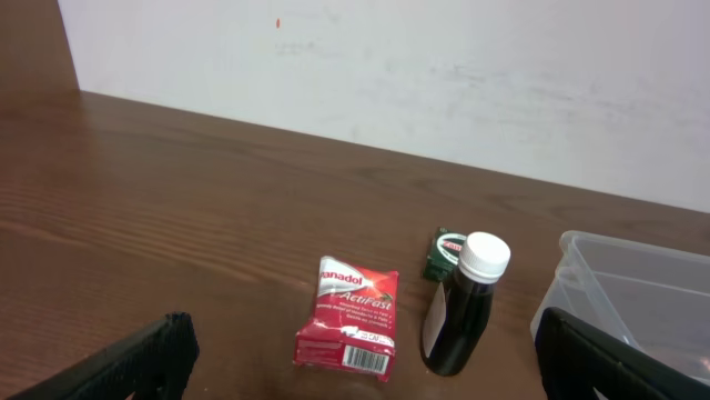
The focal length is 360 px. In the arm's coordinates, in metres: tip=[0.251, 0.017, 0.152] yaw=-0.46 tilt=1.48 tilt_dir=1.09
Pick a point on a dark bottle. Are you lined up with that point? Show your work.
Dark bottle: at (459, 309)
Going straight down, the gripper lands: below the image
Error right in the image ≈ 0.087 m
Error up in the image ≈ 0.103 m
Image right, in the arm's axes = (cos(yaw), sin(yaw)) = (cos(-0.46), sin(-0.46)) = (0.896, -0.444)
Image up, in the arm's axes = (-sin(yaw), cos(yaw)) = (0.444, 0.896)
Move = error right × image right + error up × image up = 0.087 × (0.896, -0.444) + 0.103 × (0.444, 0.896) = (0.124, 0.054) m
Target = tip + move = (0.251, 0.017) + (0.124, 0.054) = (0.375, 0.071) m
Length of the move = √(0.124² + 0.054²) = 0.135 m
Lined up (within 0.02 m)? 0.135 ≥ 0.02, so no
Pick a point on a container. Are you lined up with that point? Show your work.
Container: at (632, 285)
Going straight down, the gripper lands: below the image
Error right in the image ≈ 0.238 m
Error up in the image ≈ 0.143 m
Image right, in the arm's axes = (cos(yaw), sin(yaw)) = (cos(-0.46), sin(-0.46)) = (0.896, -0.444)
Image up, in the arm's axes = (-sin(yaw), cos(yaw)) = (0.444, 0.896)
Move = error right × image right + error up × image up = 0.238 × (0.896, -0.444) + 0.143 × (0.444, 0.896) = (0.277, 0.022) m
Target = tip + move = (0.251, 0.017) + (0.277, 0.022) = (0.528, 0.039) m
Length of the move = √(0.277² + 0.022²) = 0.278 m
Lined up (within 0.02 m)? 0.278 ≥ 0.02, so no
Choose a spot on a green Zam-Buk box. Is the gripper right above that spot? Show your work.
Green Zam-Buk box: at (442, 259)
Going straight down, the gripper lands: below the image
Error right in the image ≈ 0.109 m
Error up in the image ≈ 0.207 m
Image right, in the arm's axes = (cos(yaw), sin(yaw)) = (cos(-0.46), sin(-0.46)) = (0.896, -0.444)
Image up, in the arm's axes = (-sin(yaw), cos(yaw)) = (0.444, 0.896)
Move = error right × image right + error up × image up = 0.109 × (0.896, -0.444) + 0.207 × (0.444, 0.896) = (0.190, 0.137) m
Target = tip + move = (0.251, 0.017) + (0.190, 0.137) = (0.441, 0.154) m
Length of the move = √(0.190² + 0.137²) = 0.234 m
Lined up (within 0.02 m)? 0.234 ≥ 0.02, so no
